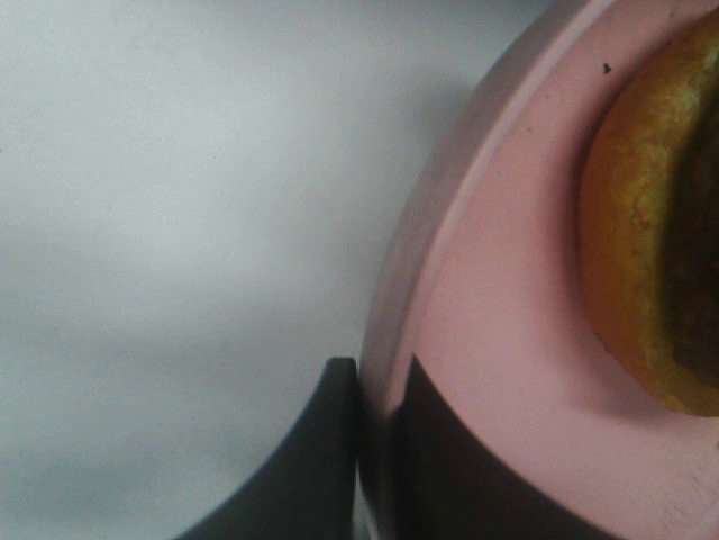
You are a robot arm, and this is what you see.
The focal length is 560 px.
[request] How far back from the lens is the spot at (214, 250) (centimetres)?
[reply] 20.5 cm
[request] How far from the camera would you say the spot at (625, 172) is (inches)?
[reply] 4.5 in
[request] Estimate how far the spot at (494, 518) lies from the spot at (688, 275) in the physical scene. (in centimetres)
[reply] 7.5 cm
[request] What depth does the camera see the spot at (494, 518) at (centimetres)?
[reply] 6.4 cm
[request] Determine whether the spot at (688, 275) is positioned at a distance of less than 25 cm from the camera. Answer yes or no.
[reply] yes
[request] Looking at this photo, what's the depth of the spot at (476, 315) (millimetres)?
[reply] 117 mm
